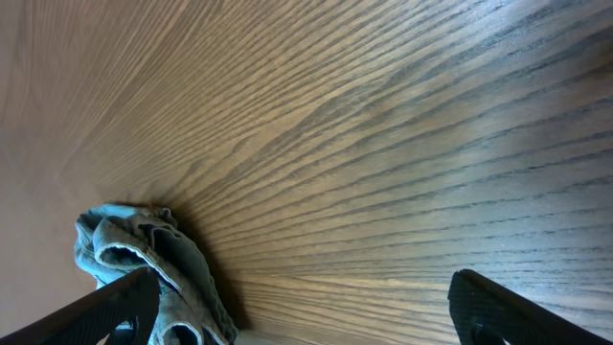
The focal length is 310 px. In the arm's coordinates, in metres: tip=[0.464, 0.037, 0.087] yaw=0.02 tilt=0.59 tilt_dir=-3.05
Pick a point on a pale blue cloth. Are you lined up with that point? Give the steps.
Pale blue cloth: pixel (130, 239)
Where the gripper would land: (403, 171)
Gap right in the image ≈ -0.233 m
Gap up in the image ≈ -0.119 m
Image right, in the arm's axes = (cos(yaw), sin(yaw)) = (cos(0.02), sin(0.02)) = (1.000, 0.020)
Image up, in the arm's axes = (-sin(yaw), cos(yaw)) = (-0.020, 1.000)
Move = gap right · image right + gap up · image up = -0.233 · (1.000, 0.020) + (-0.119) · (-0.020, 1.000) = (-0.231, -0.124) m
New position = tip + move = (0.464, 0.037) + (-0.231, -0.124) = (0.233, -0.087) m
Distance to move = √((-0.231)² + (-0.124)²) = 0.262 m
Lined up (within 0.02 m)? 0.262 ≥ 0.02, so no
